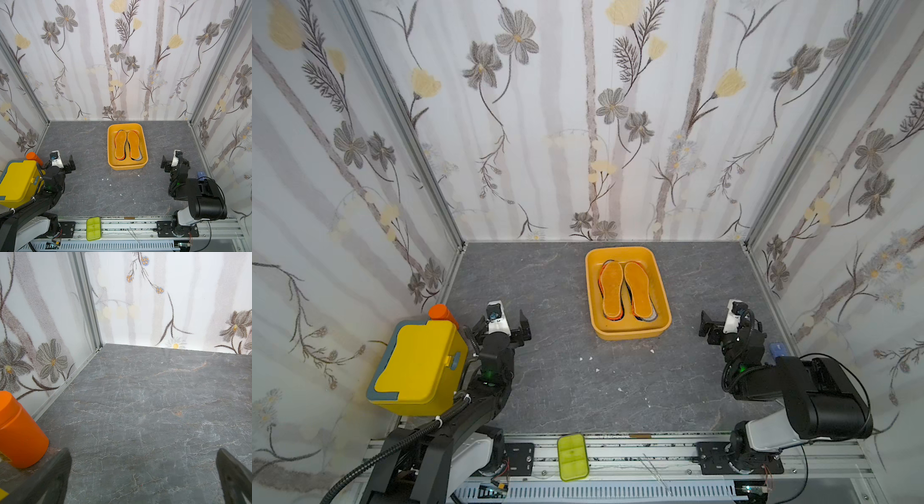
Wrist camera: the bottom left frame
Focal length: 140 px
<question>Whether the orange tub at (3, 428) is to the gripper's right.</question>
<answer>no</answer>
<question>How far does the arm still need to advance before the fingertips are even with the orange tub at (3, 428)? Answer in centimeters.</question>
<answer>6.5</answer>
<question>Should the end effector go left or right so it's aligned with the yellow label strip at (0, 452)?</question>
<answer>left</answer>
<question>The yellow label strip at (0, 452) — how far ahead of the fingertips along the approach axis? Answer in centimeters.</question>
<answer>6.1</answer>
